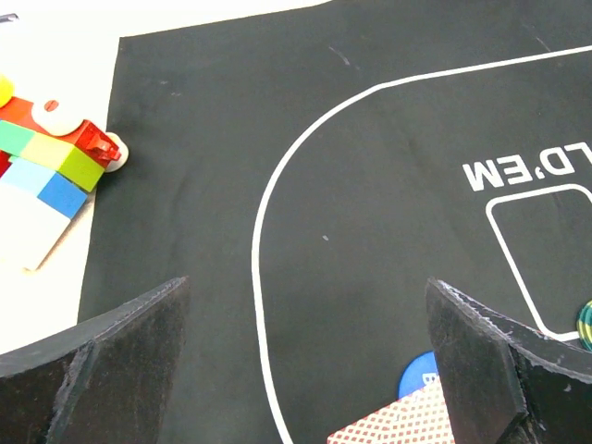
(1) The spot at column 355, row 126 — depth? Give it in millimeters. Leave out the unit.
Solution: 298
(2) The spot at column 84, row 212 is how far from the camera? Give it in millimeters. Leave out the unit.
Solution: 288
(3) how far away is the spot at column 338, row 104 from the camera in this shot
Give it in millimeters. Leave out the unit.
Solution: 311
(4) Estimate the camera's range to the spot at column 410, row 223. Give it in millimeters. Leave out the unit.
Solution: 249
